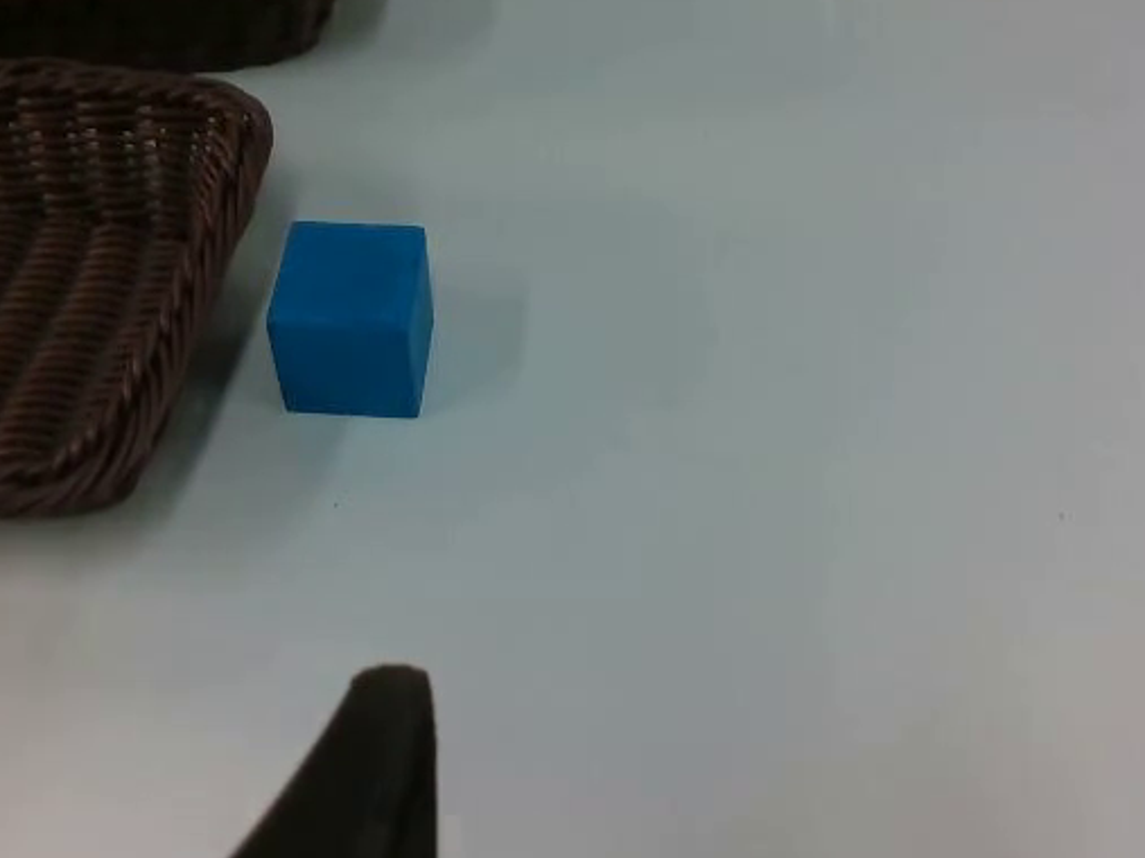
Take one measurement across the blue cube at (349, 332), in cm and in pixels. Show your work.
Physical size ≈ 6.8 cm
Edges: (347, 414), (352, 225)
Size in pixels = √((352 - 347)² + (414 - 225)²) = 189 px
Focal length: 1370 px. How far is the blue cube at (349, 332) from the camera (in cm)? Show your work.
Depth = focal length · physical size / size in pixels = 1370 · 6.8 / 189 = 49.3 cm
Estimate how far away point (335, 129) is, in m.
0.598
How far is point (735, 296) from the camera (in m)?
0.525
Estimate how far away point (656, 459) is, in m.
0.478
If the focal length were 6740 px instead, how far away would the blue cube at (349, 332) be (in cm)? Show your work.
Depth = focal length · physical size / size in pixels = 6740 · 6.8 / 189 = 242.5 cm
